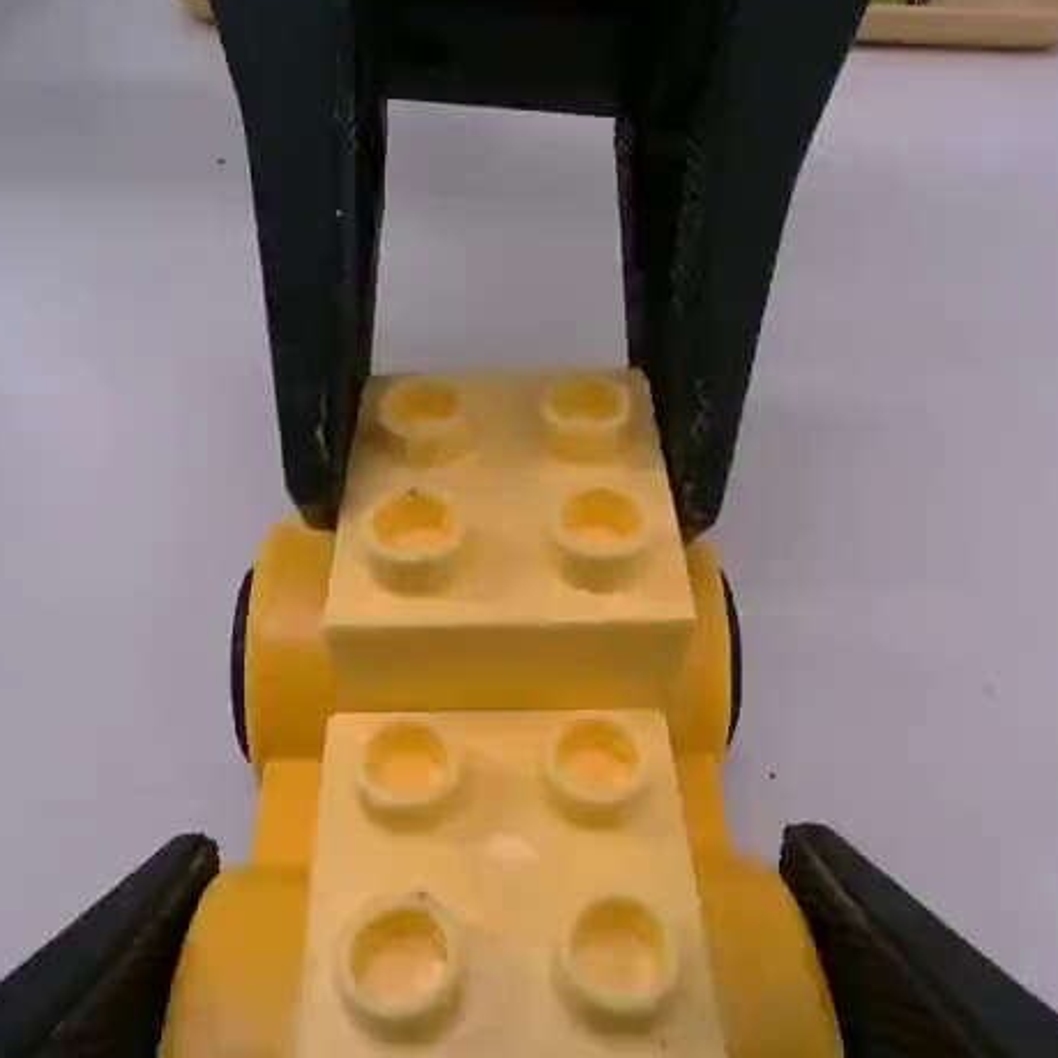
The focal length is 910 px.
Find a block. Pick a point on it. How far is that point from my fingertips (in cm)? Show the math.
Where the fingertips would meet: at (511, 883), depth ~ 9.5 cm
Block: at (505, 911), depth ~ 7.1 cm
Forward = object depth - fingertip depth = 7.1 - 9.5 = -2.4 cm
Right of the fingertips ~ -0.1 cm
Down from the fingertips ~ -0.7 cm
Total distance = sqrt(forward**2 + right**2 + down**2) = sqrt((-2.4)**2 + (-0.1)**2 + (-0.7)**2) = 2.5 cm
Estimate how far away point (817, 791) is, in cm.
12.5
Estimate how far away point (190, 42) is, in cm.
35.6
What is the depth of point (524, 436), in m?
0.094
